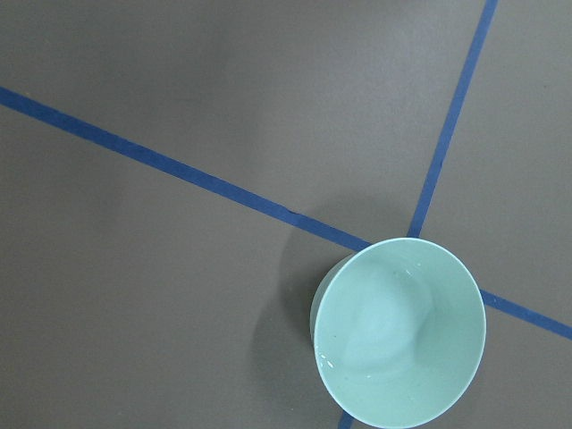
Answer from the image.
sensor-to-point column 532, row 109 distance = 34 cm
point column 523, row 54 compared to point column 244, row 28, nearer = point column 244, row 28
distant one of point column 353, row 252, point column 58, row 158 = point column 353, row 252
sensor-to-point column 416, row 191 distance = 31 cm
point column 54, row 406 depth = 25 cm
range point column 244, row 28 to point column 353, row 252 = 17 cm
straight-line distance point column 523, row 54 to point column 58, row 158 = 36 cm
